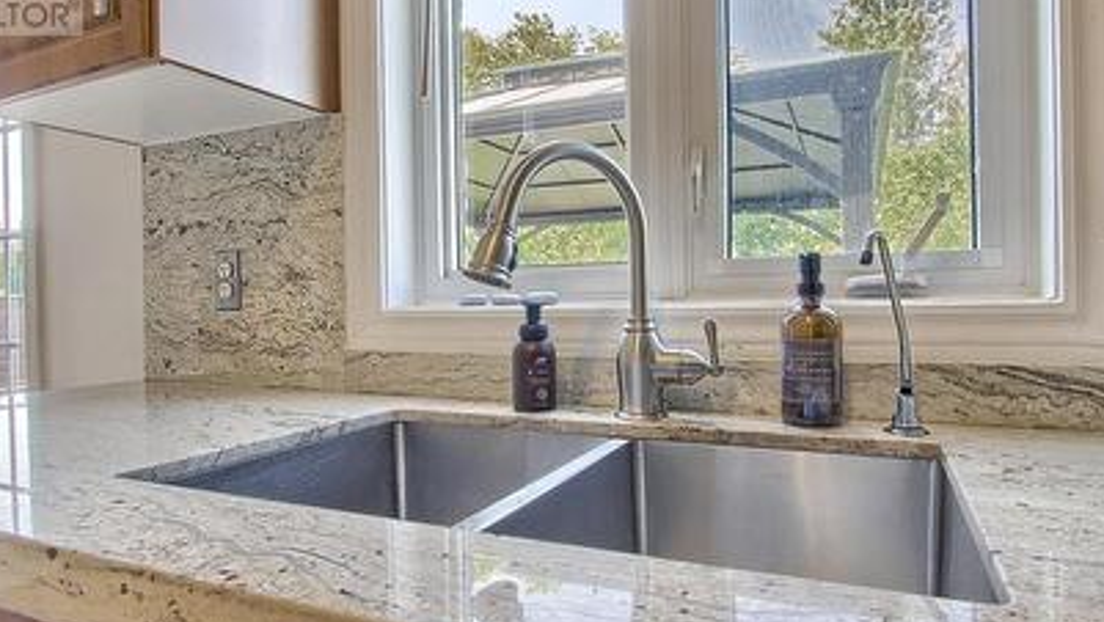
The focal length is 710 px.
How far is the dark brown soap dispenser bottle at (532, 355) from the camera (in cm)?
106.1
